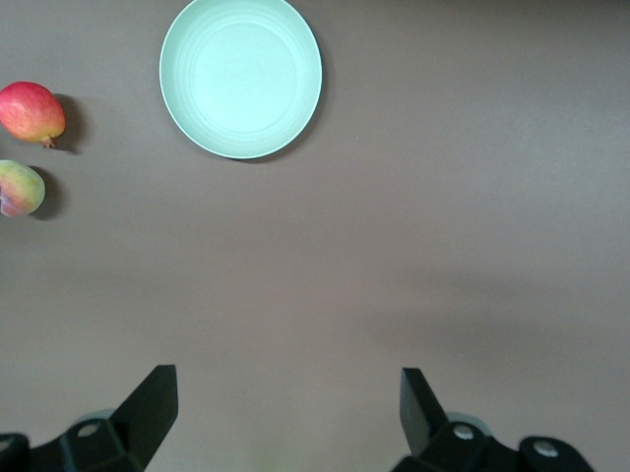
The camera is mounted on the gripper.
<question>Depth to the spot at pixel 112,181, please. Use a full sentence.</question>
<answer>Measured from the camera, the spot at pixel 112,181 is 58.6 cm away.</answer>
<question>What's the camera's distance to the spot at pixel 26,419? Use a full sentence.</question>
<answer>Measured from the camera, the spot at pixel 26,419 is 66.2 cm away.</answer>
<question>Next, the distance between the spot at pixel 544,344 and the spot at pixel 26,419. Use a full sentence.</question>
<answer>The Euclidean distance from the spot at pixel 544,344 to the spot at pixel 26,419 measures 88.5 cm.</answer>
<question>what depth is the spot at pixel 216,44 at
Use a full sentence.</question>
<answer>By my estimate, the spot at pixel 216,44 is 54.0 cm from the camera.</answer>
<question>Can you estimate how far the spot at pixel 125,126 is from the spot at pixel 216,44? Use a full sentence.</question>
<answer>The real-world distance between the spot at pixel 216,44 and the spot at pixel 125,126 is approximately 18.3 cm.</answer>
